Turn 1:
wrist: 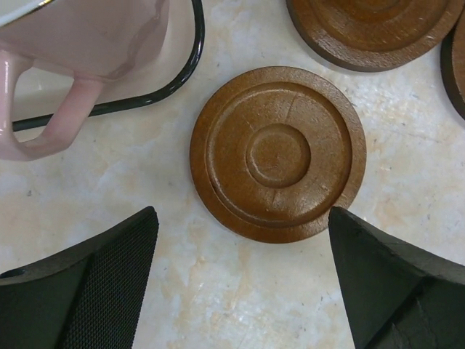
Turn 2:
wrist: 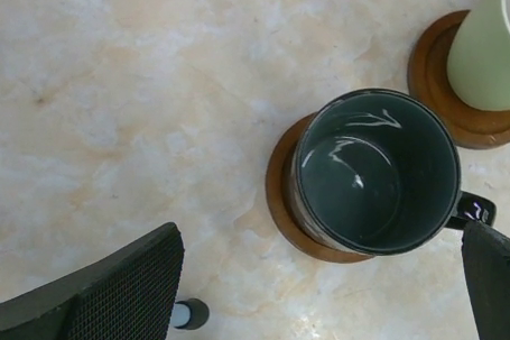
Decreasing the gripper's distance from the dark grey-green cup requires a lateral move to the right.
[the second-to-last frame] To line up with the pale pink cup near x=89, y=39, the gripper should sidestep left.
